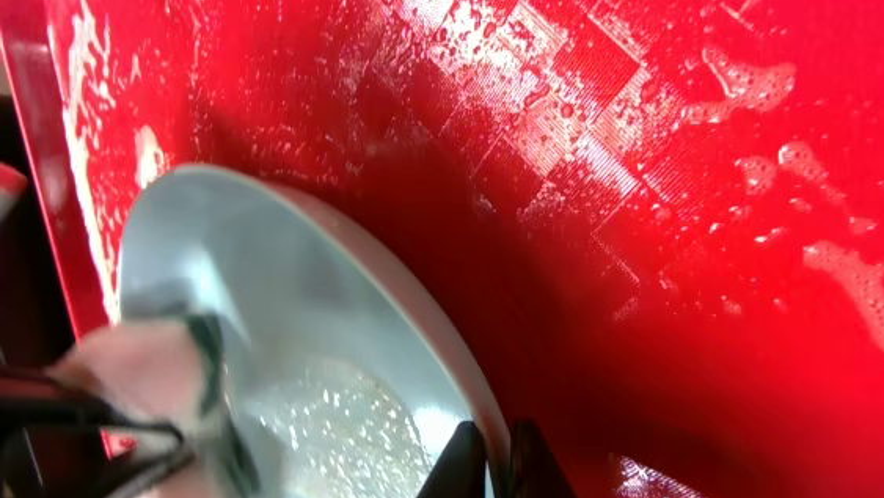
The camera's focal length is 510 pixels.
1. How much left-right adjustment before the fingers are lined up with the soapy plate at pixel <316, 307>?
47 mm left
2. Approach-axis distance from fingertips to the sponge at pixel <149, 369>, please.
58 mm
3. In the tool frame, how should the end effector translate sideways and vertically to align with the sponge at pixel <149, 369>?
111 mm left, 29 mm down
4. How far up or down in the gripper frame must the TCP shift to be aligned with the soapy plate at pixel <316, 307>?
4 mm up
